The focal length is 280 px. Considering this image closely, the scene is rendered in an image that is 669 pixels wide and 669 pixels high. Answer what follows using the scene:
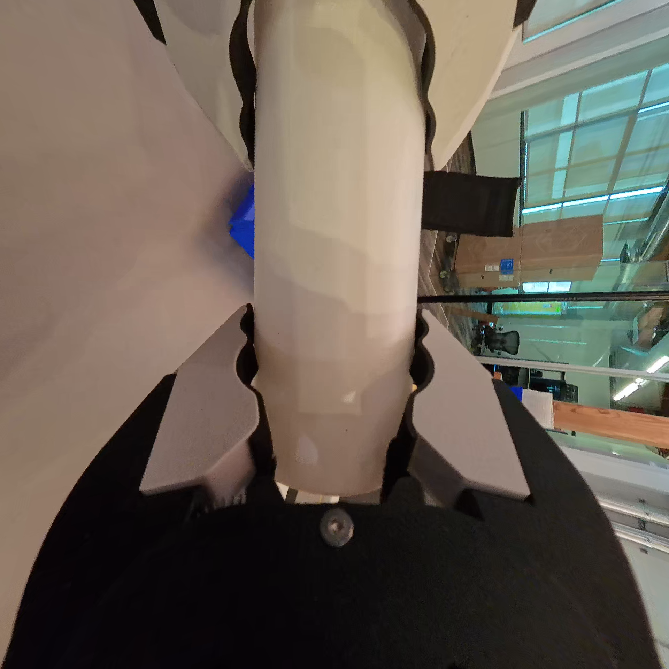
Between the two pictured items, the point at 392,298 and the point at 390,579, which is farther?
the point at 392,298

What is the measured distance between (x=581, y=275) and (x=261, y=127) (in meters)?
4.25

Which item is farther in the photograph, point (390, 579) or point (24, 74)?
point (24, 74)

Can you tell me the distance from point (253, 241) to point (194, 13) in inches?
12.18

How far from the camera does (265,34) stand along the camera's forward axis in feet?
0.31

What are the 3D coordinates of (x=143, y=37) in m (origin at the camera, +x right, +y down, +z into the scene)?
(-0.203, -0.317, 0.299)

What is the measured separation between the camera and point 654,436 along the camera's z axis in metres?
1.90

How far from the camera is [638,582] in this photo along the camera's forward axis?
2.88 metres

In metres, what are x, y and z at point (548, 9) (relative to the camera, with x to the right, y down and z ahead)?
(2.555, -3.883, 3.355)

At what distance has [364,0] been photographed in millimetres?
86

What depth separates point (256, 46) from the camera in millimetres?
101

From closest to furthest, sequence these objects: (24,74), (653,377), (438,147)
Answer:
(438,147) → (24,74) → (653,377)

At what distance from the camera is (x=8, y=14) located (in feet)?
0.73

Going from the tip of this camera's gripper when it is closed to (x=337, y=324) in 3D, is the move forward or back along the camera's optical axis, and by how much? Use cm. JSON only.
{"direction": "back", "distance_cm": 5.7}

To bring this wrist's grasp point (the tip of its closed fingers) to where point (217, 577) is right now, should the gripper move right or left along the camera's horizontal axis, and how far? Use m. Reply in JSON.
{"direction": "left", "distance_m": 0.019}

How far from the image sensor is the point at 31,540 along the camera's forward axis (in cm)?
24.9

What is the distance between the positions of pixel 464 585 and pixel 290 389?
70 mm

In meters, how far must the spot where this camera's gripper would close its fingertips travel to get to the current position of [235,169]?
0.36

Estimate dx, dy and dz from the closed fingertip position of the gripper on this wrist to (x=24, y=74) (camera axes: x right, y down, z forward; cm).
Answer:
(-25.5, -20.0, 7.9)

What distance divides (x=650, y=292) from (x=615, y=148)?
5.06 m

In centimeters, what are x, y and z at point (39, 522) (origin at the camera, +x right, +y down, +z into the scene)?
(-26.6, 16.9, 25.2)

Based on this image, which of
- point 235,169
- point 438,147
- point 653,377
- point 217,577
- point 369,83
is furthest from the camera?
point 653,377

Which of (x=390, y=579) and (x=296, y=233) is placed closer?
(x=390, y=579)

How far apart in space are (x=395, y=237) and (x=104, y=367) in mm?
325

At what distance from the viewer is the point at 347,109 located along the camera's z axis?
89 mm

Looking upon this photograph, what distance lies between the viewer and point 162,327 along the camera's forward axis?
1.084 feet

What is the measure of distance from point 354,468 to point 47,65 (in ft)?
1.32
